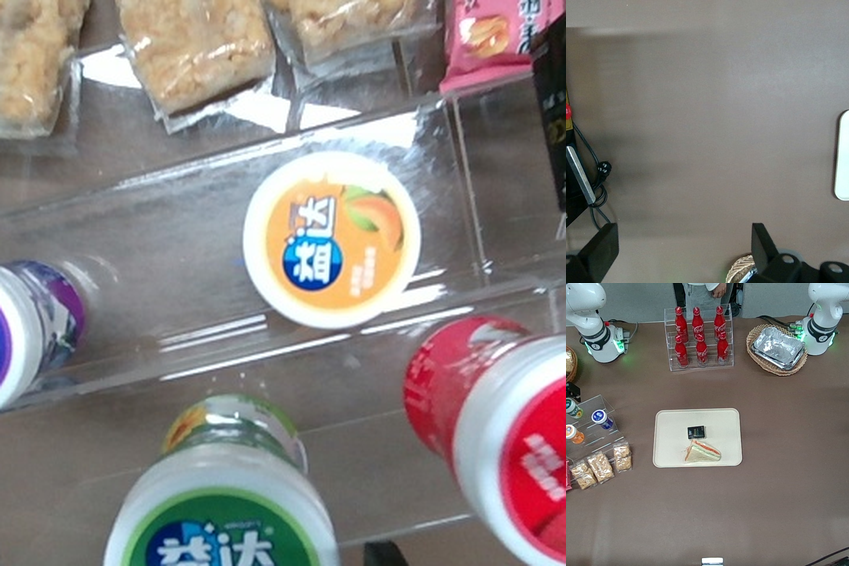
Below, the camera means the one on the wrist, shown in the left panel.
The side-to-side move that centers the gripper on the green gum at (221, 565) is 0.9 centimetres to the right.
